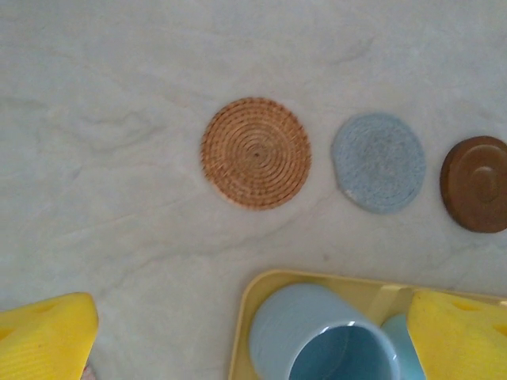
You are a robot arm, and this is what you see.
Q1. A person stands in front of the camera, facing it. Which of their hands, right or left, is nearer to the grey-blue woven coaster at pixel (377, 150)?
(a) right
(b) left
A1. b

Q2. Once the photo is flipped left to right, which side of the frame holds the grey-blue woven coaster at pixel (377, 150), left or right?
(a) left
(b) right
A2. a

